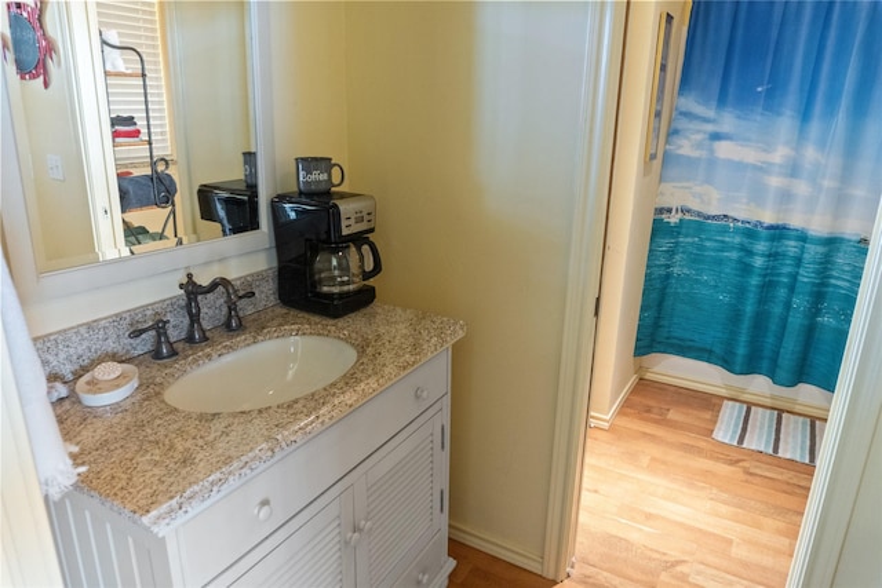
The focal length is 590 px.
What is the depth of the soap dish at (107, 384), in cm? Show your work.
Edge pixels: (78, 398), (137, 368)
True size ≈ 12.7 cm
Apparent size = √((137 - 78)² + (398 - 368)²) = 66 px
Distance from the camera = focal length × true size / apparent size = 590 × 12.7 / 66 = 113.5 cm
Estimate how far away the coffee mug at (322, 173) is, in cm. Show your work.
Edge pixels: (296, 175), (345, 175)
True size ≈ 13.3 cm
Apparent size = 345 - 296 = 49 px
Distance from the camera = focal length × true size / apparent size = 590 × 13.3 / 49 = 160.1 cm
